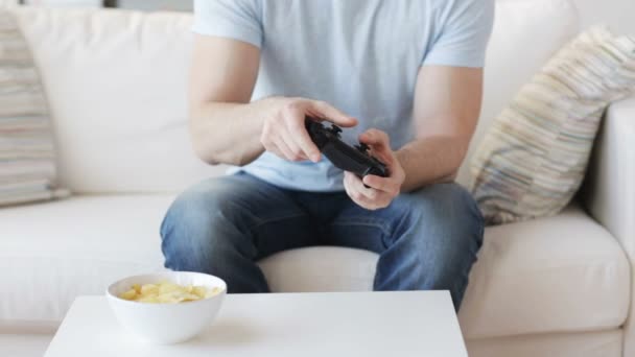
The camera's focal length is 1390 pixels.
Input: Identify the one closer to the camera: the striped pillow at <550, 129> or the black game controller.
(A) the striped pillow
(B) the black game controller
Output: B
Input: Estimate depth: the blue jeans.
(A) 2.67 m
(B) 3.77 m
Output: A
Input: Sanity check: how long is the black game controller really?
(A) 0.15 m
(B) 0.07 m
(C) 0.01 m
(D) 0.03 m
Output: A
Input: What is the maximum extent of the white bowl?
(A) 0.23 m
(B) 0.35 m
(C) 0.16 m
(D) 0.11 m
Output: C
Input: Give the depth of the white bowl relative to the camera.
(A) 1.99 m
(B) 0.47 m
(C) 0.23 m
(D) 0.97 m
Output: A
